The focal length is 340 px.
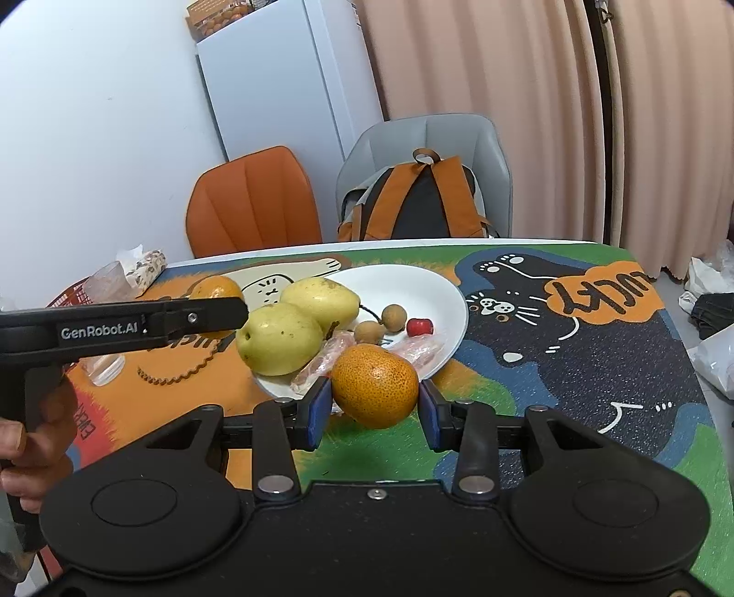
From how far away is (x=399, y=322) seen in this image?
0.334 meters

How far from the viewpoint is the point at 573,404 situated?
23.1 centimetres

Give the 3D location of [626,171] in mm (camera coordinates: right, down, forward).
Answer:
(1115, -584, 1145)

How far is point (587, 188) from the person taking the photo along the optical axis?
1.269 m

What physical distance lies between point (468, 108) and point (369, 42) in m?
0.531

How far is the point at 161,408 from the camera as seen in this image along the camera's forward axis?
1.049ft

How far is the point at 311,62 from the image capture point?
2.987ft

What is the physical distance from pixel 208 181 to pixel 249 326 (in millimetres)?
1076

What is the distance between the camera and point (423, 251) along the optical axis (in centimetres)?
49.6

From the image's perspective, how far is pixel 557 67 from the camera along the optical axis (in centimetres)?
102.8

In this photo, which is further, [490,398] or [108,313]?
[490,398]

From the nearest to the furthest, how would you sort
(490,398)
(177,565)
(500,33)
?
(177,565), (490,398), (500,33)

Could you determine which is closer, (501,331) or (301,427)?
(301,427)

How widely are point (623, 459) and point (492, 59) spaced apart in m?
1.523

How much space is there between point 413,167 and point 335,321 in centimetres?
59.7

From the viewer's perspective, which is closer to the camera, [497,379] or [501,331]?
[497,379]

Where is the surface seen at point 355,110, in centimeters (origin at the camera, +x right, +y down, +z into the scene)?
(-7.5, -67.2, 106.3)

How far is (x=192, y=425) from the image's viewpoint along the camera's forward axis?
0.258 ft

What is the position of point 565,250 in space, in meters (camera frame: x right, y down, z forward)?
(0.261, -0.072, 0.419)

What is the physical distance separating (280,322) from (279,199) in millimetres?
949

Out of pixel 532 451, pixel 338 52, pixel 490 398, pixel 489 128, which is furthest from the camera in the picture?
pixel 338 52

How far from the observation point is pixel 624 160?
3.628 ft

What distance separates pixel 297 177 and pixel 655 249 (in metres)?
1.675
